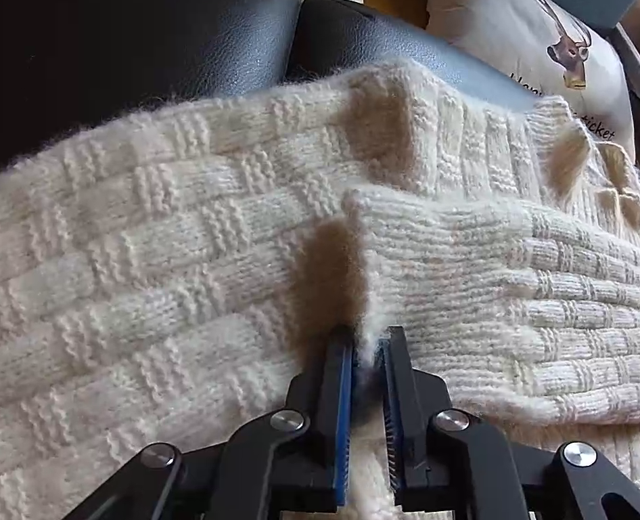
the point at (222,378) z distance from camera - 11 cm
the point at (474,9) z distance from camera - 50 cm
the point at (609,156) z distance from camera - 26 cm
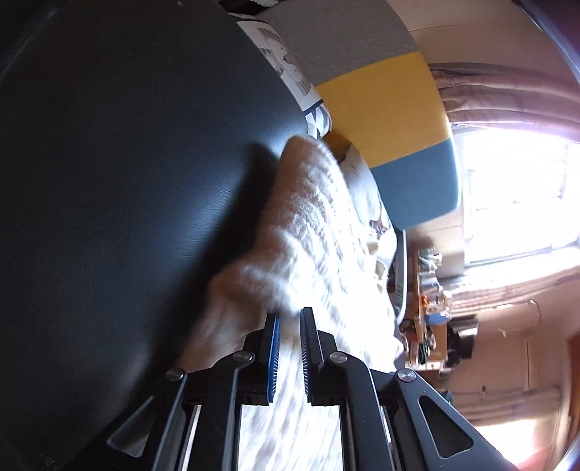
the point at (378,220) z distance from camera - 76 cm
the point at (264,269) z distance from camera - 12 cm
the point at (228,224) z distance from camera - 14 cm
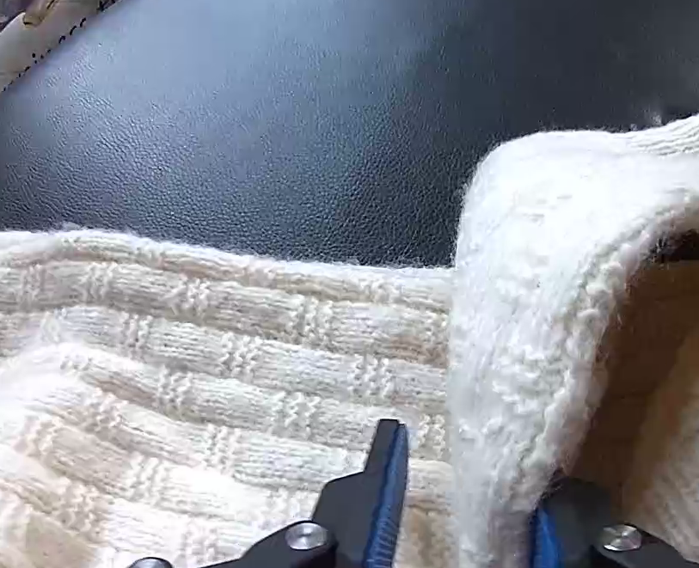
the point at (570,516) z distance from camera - 8 cm
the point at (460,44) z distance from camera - 23 cm
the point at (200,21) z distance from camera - 26 cm
